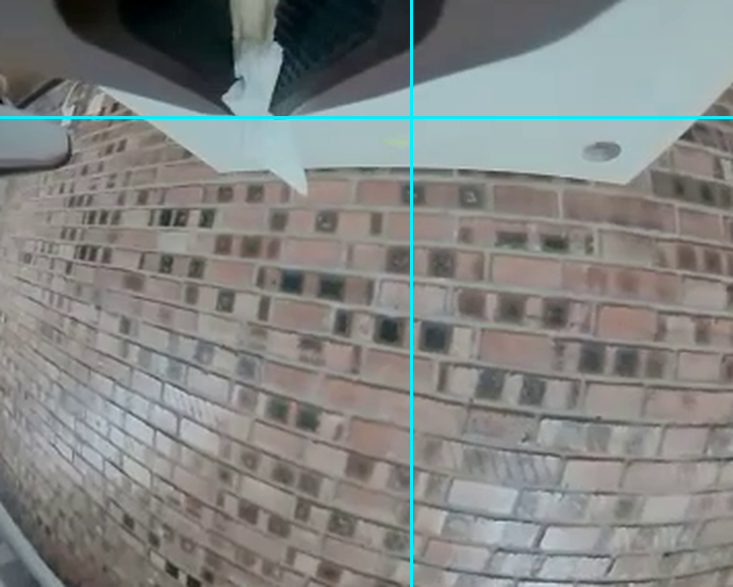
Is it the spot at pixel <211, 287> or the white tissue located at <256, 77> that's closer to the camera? white tissue located at <256, 77>
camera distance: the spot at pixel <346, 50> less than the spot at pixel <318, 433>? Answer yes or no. Yes.
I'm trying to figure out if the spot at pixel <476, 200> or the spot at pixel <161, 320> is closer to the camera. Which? spot at pixel <476, 200>
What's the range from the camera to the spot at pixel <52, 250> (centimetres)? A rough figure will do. 73
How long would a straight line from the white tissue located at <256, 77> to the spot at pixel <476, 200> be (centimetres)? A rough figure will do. 50
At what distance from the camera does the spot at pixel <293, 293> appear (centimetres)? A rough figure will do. 57
